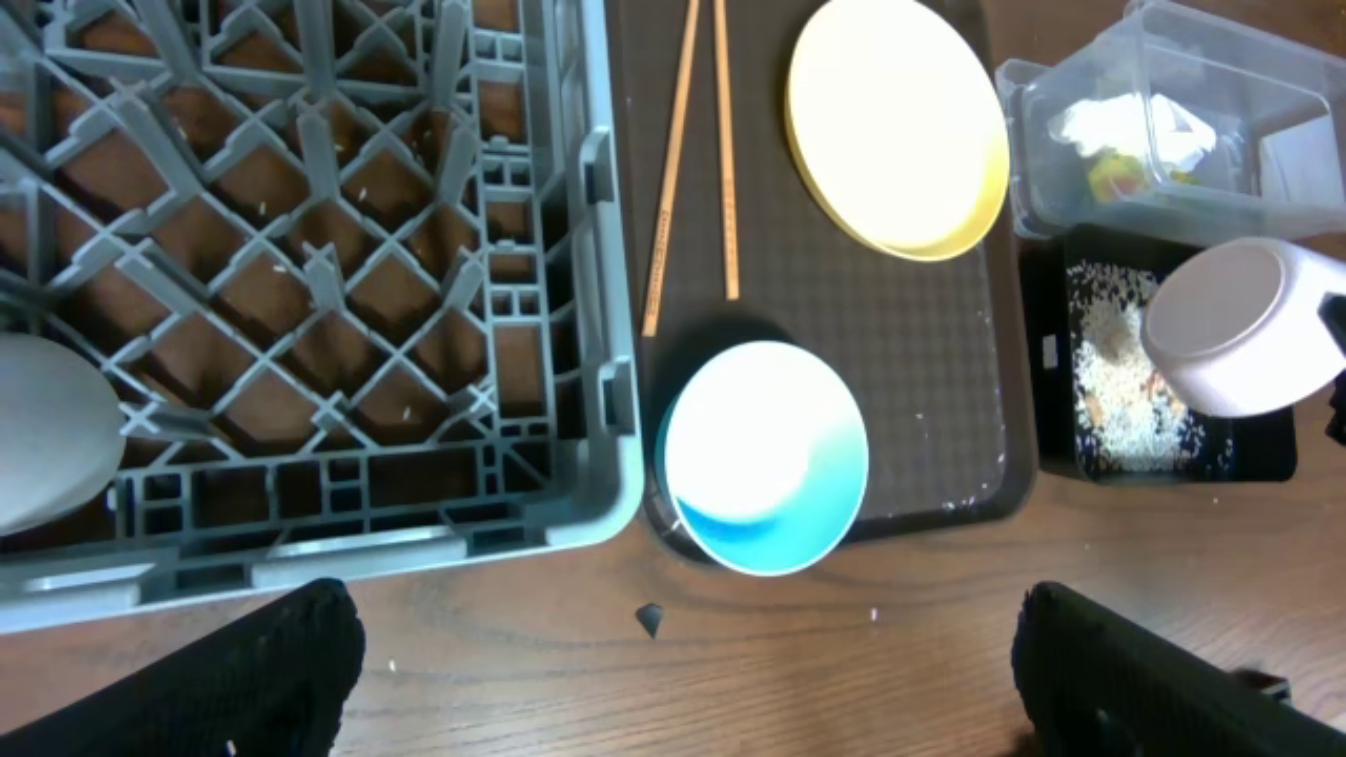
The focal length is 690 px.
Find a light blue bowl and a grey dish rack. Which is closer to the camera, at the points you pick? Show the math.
Light blue bowl: at (764, 444), depth ≈ 39.8 cm
Grey dish rack: at (427, 337), depth ≈ 33.0 cm
Depths: 33.0 < 39.8
Answer: grey dish rack
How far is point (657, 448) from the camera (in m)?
0.353
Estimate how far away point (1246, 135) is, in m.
0.632
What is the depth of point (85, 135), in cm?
28.0
